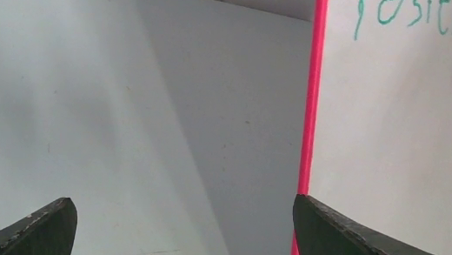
- which way sideways does the whiteboard at (x=429, y=110) need to go in the picture to line up with the gripper?
= left
- Does a 280 millimeters forward stroke of the gripper carry the fingertips past the whiteboard at (x=429, y=110)?
= Yes
